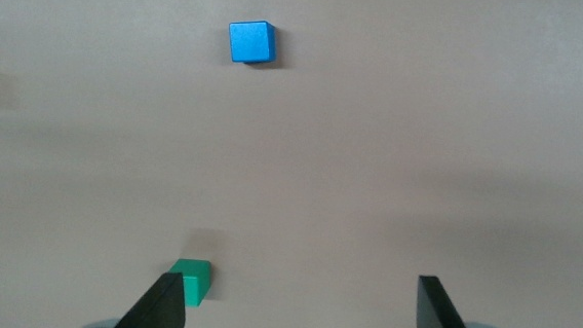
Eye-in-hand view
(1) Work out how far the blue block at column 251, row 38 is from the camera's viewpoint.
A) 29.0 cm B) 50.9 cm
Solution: B) 50.9 cm
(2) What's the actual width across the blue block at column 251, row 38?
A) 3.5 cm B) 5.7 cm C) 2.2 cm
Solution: B) 5.7 cm
